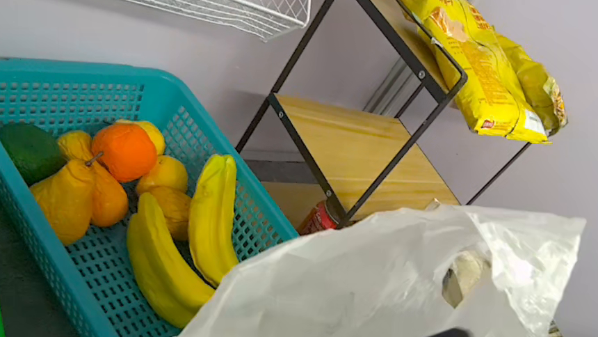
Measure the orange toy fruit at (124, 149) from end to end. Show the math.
True size ≈ 5.7 cm
Edge pixels: (106, 166), (145, 132)
Size in the image = √((145 - 106)² + (166 - 132)²) = 52 px
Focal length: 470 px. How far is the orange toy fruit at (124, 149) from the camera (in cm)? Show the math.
Depth = focal length · true size / size in the image = 470 · 5.7 / 52 = 51.5 cm
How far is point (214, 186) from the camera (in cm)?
55.3
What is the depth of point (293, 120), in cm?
60.8
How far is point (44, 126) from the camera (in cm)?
53.9
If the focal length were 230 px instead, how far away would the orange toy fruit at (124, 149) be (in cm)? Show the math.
Depth = focal length · true size / size in the image = 230 · 5.7 / 52 = 25.2 cm
